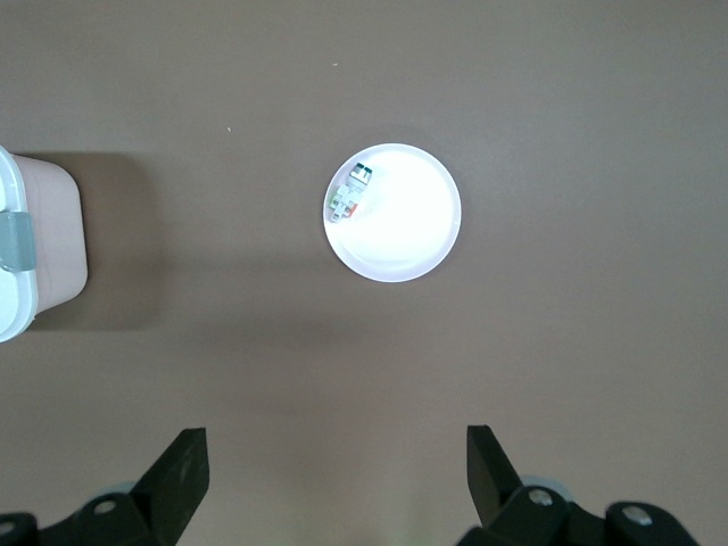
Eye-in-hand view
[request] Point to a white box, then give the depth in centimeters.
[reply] (x=17, y=245), 48 cm
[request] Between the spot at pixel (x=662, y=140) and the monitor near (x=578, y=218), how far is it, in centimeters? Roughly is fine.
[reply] monitor not found
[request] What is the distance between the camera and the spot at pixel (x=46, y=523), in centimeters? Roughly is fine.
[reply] 71 cm
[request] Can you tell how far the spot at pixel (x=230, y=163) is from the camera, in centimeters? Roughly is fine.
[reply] 61 cm
